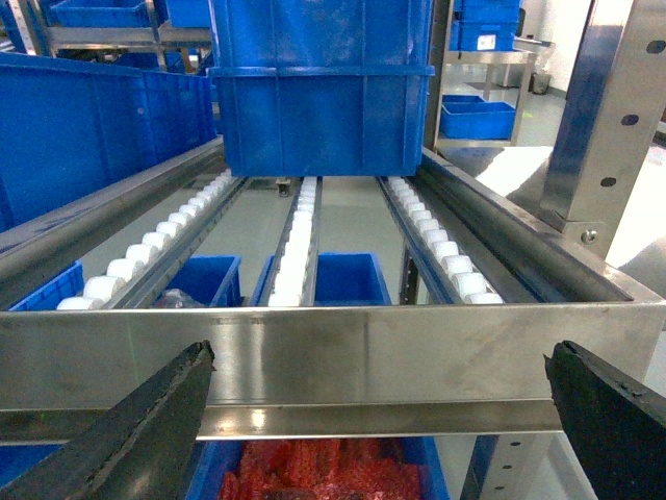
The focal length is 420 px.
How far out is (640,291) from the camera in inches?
10.24

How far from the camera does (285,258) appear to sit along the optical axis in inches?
15.00

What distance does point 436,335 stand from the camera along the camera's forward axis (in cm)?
24.2

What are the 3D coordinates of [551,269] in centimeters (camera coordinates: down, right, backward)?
(0.9, 17.0, -33.7)

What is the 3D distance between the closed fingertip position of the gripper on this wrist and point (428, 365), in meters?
0.158

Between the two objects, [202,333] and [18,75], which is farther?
[18,75]

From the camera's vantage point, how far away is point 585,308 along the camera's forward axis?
0.791 ft

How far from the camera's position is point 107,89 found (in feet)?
1.892

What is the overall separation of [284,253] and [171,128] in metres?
0.534

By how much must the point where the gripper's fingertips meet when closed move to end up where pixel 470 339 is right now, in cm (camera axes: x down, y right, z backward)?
(2.4, 6.6, -14.2)

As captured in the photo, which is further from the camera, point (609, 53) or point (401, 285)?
point (401, 285)

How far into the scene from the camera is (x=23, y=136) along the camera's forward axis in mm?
427

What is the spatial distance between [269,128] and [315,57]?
12.8 centimetres

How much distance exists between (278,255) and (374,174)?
34.7 cm

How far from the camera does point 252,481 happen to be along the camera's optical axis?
0.660 meters

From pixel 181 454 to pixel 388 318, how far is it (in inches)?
6.42

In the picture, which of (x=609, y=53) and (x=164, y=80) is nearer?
(x=609, y=53)

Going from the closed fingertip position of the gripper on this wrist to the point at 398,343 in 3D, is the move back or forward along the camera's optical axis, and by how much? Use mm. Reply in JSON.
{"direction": "forward", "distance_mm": 142}

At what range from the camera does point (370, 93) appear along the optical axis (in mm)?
639

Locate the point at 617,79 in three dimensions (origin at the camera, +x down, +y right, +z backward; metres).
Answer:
(-0.128, 0.197, -0.297)

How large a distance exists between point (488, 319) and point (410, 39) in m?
0.522

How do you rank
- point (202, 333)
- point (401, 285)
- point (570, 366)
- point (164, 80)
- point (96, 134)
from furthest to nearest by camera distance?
point (401, 285) → point (164, 80) → point (96, 134) → point (202, 333) → point (570, 366)

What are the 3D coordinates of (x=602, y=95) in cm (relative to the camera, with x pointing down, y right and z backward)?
(-12.0, 19.2, -30.7)

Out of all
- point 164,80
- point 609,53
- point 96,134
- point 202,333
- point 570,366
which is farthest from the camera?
point 164,80

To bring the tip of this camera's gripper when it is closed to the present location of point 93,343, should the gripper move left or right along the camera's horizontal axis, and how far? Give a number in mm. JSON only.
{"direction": "left", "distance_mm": 154}

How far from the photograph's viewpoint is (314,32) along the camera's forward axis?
1.994 ft

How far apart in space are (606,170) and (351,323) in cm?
24.9
